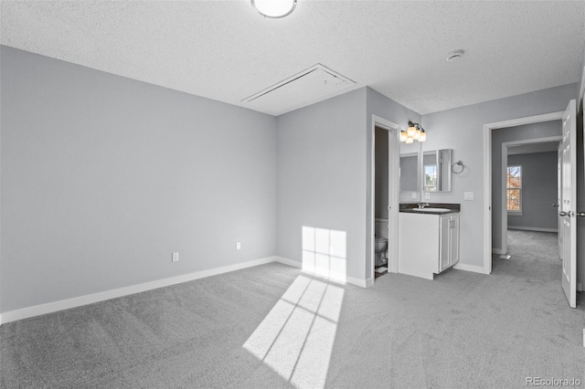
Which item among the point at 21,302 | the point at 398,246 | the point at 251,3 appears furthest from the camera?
the point at 398,246

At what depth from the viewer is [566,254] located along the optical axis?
316 centimetres

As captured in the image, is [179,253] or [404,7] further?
[179,253]

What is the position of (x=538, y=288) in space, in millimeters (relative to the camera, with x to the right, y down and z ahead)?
(2949, 1122, 3443)

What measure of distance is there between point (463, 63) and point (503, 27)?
64 centimetres

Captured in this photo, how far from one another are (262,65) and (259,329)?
257 cm

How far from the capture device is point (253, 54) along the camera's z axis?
109 inches

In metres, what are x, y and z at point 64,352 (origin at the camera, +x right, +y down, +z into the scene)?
(-1.68, 1.16, 2.12)

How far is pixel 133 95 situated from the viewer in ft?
11.1

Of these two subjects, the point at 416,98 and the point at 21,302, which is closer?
the point at 21,302

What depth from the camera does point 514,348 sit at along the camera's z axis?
213 cm

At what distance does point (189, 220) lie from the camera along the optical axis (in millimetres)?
3861

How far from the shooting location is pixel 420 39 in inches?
97.9

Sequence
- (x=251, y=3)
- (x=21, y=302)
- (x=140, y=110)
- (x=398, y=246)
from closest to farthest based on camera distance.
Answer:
(x=251, y=3) < (x=21, y=302) < (x=140, y=110) < (x=398, y=246)

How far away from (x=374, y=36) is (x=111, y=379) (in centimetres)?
318

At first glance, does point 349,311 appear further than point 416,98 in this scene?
No

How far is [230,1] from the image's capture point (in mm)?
2012

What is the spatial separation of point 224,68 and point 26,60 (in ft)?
5.92

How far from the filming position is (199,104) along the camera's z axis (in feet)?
13.0

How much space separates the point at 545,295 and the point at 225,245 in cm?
396

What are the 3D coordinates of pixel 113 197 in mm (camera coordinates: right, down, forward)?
(-2003, 36, 3225)

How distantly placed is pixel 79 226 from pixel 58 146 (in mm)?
827

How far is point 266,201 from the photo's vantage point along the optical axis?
4.77 metres
